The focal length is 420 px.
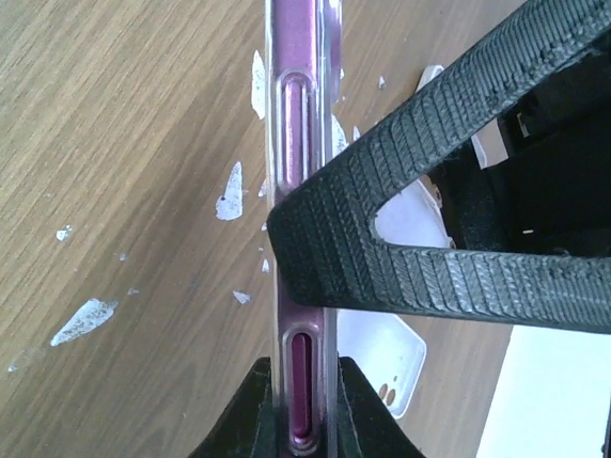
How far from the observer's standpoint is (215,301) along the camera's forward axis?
234 mm

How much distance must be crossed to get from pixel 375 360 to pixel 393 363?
0.031m

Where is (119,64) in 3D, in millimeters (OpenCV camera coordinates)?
(-83, -73, 186)

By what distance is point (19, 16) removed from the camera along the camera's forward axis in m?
0.159

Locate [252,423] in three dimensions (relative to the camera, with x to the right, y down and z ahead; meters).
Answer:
(-0.008, 0.030, 0.063)

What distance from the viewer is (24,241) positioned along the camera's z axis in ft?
0.543

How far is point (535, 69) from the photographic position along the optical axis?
0.056 m

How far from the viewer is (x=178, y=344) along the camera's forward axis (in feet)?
0.720

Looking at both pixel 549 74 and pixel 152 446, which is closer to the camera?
pixel 549 74

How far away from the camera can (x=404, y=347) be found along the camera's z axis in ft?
1.252

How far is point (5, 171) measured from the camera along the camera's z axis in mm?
159

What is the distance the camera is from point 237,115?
0.234 meters

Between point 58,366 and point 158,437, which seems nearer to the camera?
point 58,366

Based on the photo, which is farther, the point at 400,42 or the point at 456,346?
the point at 456,346

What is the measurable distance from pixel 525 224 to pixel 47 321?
0.624 ft

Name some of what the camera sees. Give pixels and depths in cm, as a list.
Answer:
- white case [387,358]: 36.4 cm

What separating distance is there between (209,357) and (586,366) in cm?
56.6

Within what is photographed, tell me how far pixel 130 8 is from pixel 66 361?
16.0 centimetres
